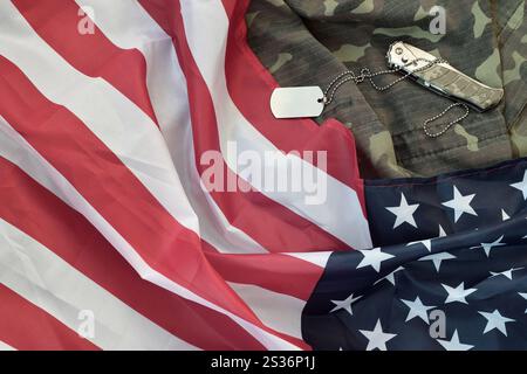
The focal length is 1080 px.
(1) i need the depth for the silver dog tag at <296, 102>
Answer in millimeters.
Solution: 1013 mm, roughly.
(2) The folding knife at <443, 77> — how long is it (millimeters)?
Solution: Best guess, 115 mm.
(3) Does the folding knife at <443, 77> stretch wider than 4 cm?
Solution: no
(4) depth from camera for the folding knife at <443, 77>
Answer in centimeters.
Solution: 101.4 cm from the camera.
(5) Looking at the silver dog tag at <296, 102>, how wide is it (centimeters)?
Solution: Something like 2.9 cm.
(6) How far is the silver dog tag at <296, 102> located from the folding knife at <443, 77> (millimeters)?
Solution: Roughly 140 mm in a straight line.
